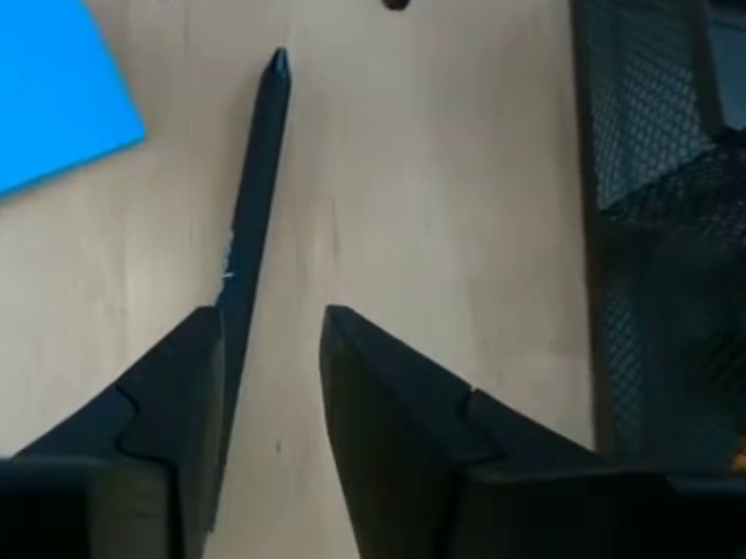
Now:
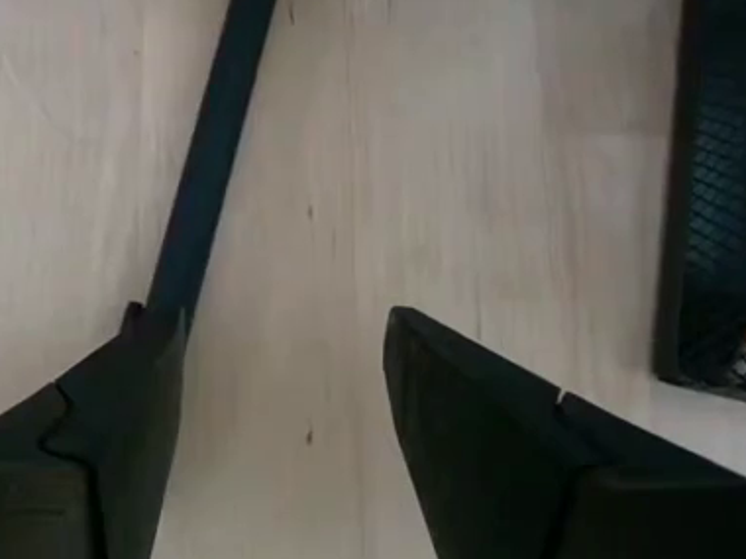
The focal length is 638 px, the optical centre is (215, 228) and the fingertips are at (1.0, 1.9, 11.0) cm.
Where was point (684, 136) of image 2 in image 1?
[600, 348]
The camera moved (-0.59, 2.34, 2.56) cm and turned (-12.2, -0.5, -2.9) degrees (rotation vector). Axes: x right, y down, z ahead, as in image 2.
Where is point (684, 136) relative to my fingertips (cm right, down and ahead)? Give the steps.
Same point in image 1: (600, 348)
Lens distortion: small
Without the rotation = (600, 348) rotated by (12.2, 0.5, 2.9) degrees = (597, 230)
Shift in y = 230 - 136 = 94 px
Pixels from centre = 230 - 228 = 2 px
Depth = (focal length * move down - pixels from centre * move ahead) / shift = (638 * 2.34 - 2 * 2.56) / 94 = (1492.92 - 5.12) / 94 = 1487.8 / 94 = 15.8 cm
Right of the camera: about 11.8 cm
Down from the camera: about -2.3 cm
Offset = (right, down, depth) - fingertips = (11.8, -2.3, 15.8) - (1.0, 1.9, 11.0) = (10.8, -4.2, 4.8) cm
Is that point where the fingertips would close? no
